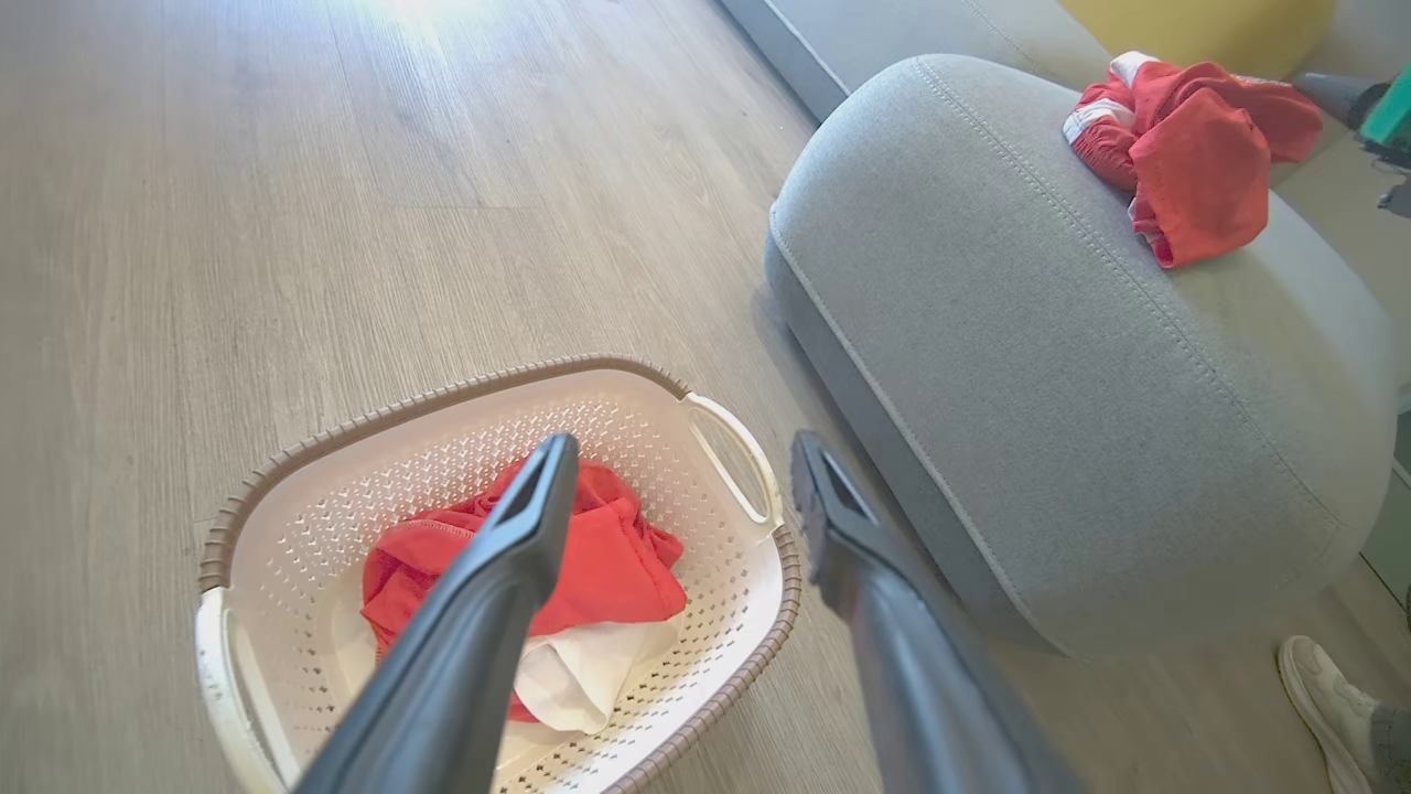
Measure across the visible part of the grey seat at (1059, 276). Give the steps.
Physical size ~ 51.4 cm
Opposite edges: (924, 58), (1269, 614)
Size in the image = sqrt((1269 - 924)**2 + (614 - 58)**2) = 654 px
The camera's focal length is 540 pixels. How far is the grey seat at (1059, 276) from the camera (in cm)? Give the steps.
Depth = focal length * physical size / size in the image = 540 * 51.4 / 654 = 42.4 cm
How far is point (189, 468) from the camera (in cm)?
37.8
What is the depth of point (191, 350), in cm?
42.0
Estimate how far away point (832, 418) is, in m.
0.671
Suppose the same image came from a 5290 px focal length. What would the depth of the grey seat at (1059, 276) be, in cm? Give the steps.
Depth = focal length * physical size / size in the image = 5290 * 51.4 / 654 = 415.8 cm
